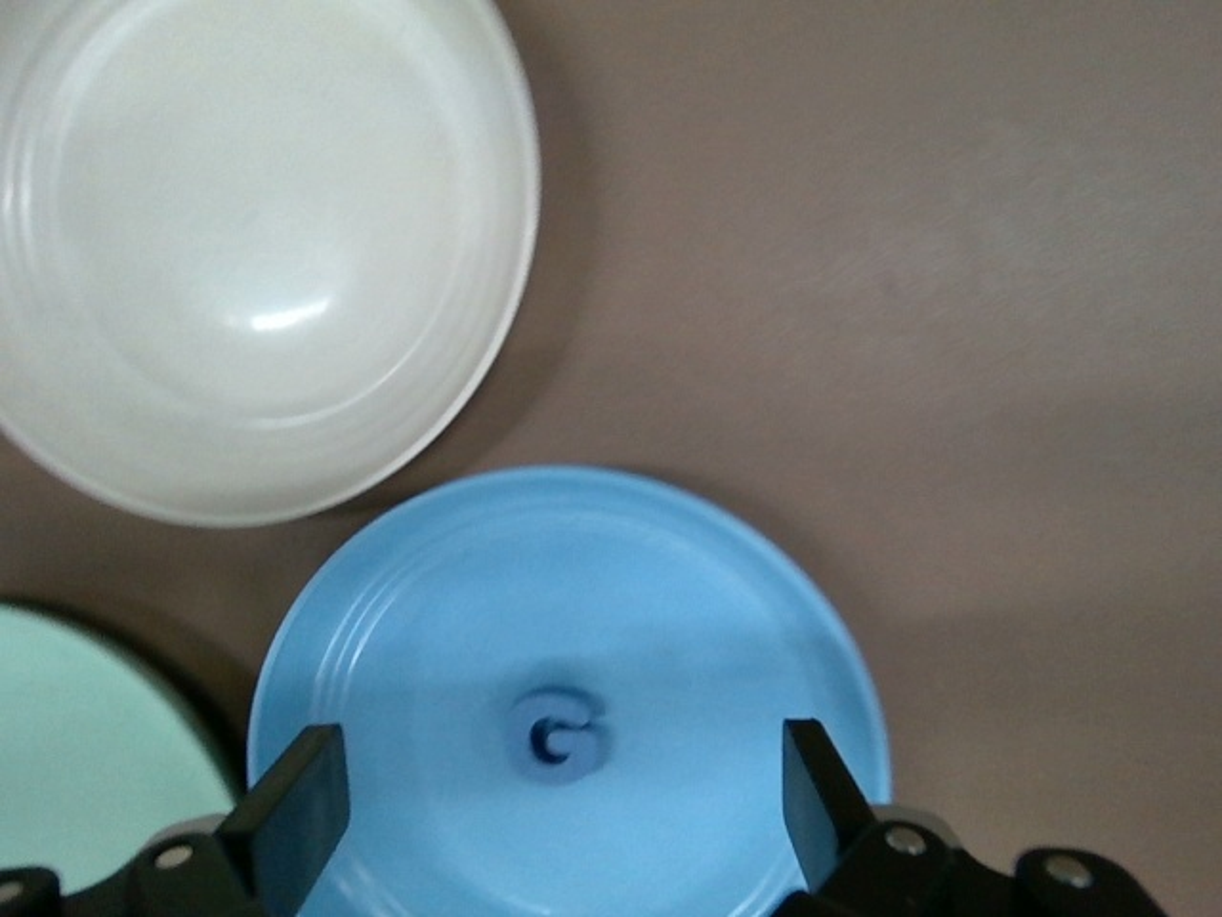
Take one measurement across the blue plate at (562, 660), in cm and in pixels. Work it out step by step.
True size ≈ 18.7 cm
Edge pixels: (256, 692), (873, 692)
Apparent size = 873 - 256 = 617 px
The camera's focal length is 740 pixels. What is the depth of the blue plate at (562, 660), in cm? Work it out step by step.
Depth = focal length · true size / apparent size = 740 · 18.7 / 617 = 22.4 cm
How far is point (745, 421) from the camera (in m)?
0.238
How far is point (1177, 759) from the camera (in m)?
0.236
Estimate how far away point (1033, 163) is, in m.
0.225
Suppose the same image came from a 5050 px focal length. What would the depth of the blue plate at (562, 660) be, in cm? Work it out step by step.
Depth = focal length · true size / apparent size = 5050 · 18.7 / 617 = 153.1 cm
